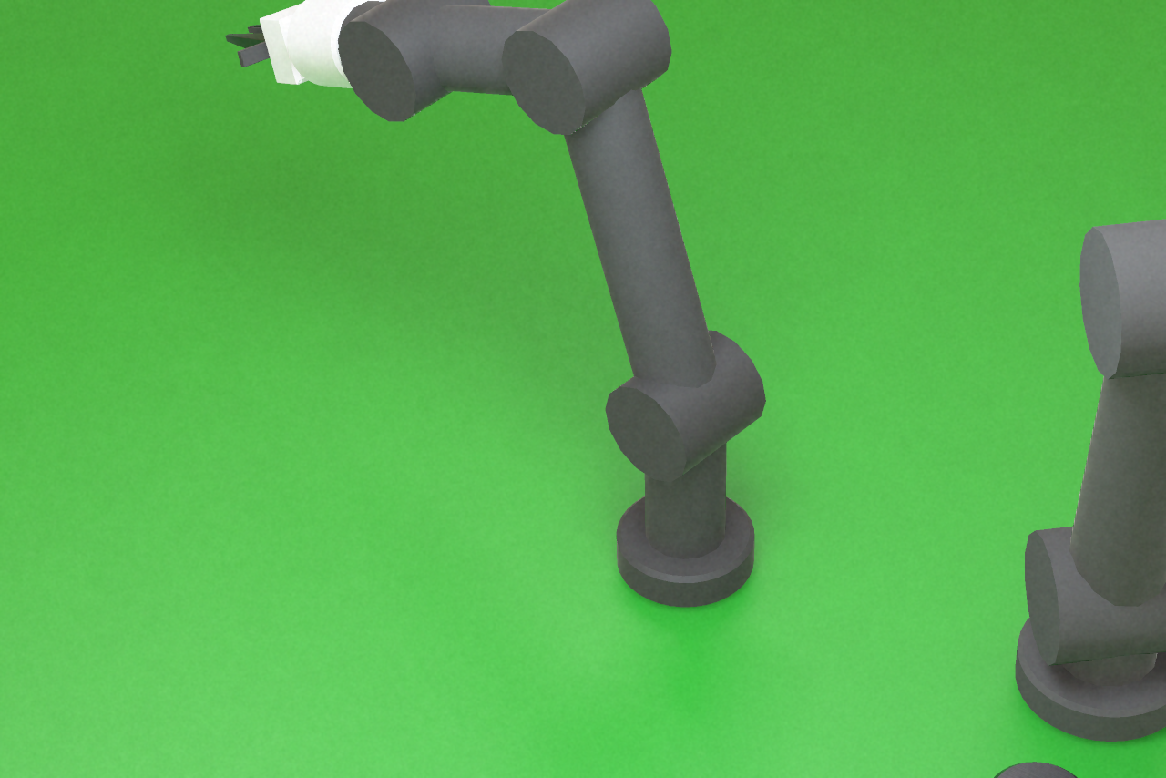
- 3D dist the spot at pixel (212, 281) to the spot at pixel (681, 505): 2ft
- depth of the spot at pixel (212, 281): 9ft
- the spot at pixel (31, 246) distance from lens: 9ft
